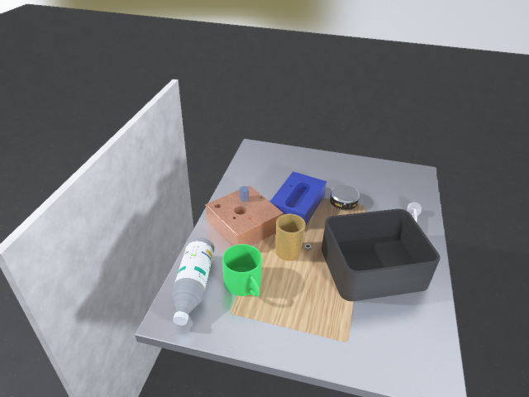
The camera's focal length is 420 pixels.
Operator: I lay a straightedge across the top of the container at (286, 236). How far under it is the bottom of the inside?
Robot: 4 in
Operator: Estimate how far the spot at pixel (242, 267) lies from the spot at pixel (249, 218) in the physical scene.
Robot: 5 in
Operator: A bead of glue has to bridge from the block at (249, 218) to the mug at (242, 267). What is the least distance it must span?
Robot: 2 in
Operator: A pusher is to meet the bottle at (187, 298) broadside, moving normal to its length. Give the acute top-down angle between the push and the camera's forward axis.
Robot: 85°
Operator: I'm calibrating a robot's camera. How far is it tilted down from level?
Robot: 38°
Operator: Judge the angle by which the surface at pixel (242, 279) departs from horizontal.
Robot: 90°
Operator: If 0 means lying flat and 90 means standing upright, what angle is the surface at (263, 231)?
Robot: 90°
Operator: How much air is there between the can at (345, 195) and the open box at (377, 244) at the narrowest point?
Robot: 5 in
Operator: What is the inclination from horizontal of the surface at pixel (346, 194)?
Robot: 0°
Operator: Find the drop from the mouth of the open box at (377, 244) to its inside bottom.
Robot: 4 in
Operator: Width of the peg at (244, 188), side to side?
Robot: 1 in
